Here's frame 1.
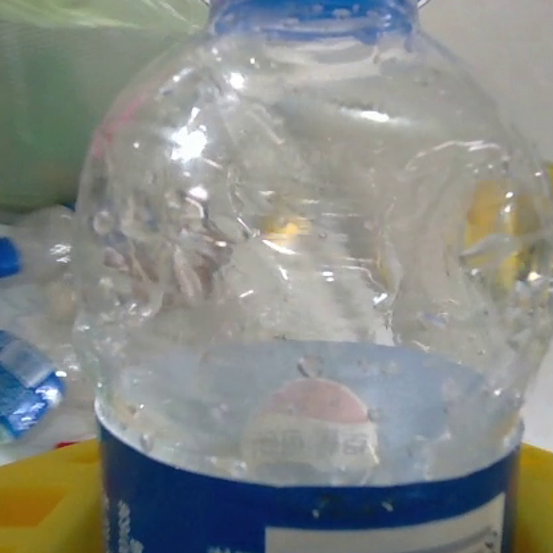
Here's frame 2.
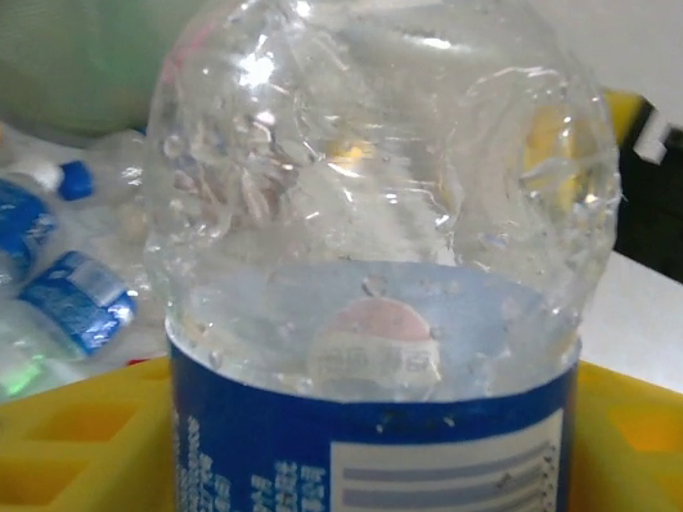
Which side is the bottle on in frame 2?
left
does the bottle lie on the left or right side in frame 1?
left
